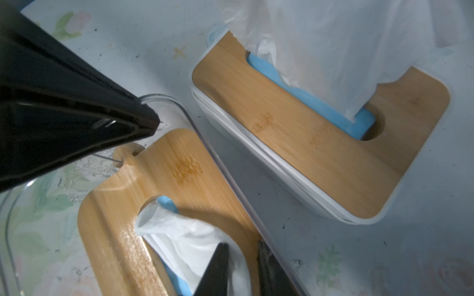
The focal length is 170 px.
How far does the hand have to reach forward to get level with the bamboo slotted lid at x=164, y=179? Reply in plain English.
1.6 inches along the approach axis.
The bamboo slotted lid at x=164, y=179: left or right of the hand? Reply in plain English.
left
